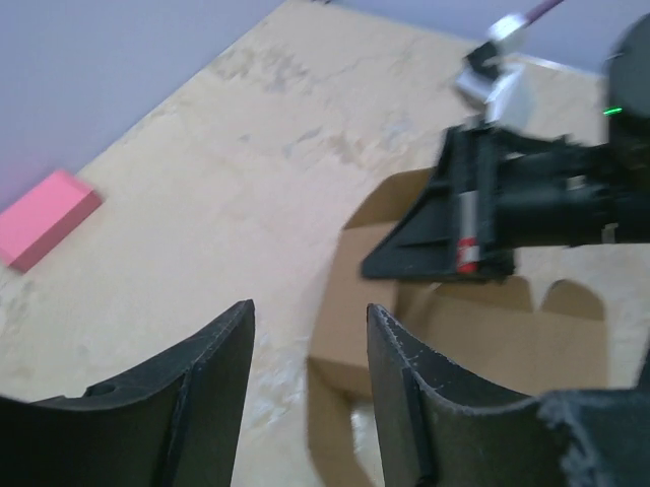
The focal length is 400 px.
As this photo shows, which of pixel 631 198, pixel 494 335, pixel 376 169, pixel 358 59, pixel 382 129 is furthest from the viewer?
pixel 358 59

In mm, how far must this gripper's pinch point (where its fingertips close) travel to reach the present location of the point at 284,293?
284

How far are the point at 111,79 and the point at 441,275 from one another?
543mm

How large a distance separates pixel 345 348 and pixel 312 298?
0.14m

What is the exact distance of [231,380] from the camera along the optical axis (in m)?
0.11

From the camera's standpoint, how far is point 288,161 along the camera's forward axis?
0.53 metres

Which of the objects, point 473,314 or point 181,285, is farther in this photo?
point 181,285

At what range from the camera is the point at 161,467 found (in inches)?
2.58

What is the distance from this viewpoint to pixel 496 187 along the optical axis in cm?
23.1

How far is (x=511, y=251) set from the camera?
25.4 centimetres

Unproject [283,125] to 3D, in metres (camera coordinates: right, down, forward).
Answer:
(-0.068, -0.174, 0.565)

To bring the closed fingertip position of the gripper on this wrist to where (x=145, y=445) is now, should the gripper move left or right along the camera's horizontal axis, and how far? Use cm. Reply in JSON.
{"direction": "left", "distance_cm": 2.0}

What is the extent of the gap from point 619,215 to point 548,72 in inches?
18.22

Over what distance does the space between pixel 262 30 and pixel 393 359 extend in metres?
0.74

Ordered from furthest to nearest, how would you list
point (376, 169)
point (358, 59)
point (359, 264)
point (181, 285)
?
point (358, 59), point (376, 169), point (181, 285), point (359, 264)

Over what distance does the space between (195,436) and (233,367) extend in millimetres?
32

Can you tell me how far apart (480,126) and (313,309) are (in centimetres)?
25.3

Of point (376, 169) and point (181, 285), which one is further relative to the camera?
point (376, 169)

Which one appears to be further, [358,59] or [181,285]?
[358,59]

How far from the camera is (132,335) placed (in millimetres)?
422

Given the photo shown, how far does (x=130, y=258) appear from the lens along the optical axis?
474mm

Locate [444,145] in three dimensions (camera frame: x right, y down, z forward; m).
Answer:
(0.074, -0.066, 0.259)

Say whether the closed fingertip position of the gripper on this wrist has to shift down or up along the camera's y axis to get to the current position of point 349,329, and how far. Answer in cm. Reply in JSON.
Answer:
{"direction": "down", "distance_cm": 3.6}

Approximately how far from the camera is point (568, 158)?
21.7cm

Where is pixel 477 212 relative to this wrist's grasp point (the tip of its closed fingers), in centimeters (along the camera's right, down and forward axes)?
(9.3, -4.4, 8.1)

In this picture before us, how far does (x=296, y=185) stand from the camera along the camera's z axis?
1.657 ft

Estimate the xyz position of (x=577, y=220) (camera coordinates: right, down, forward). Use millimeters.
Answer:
(133, -14, 212)
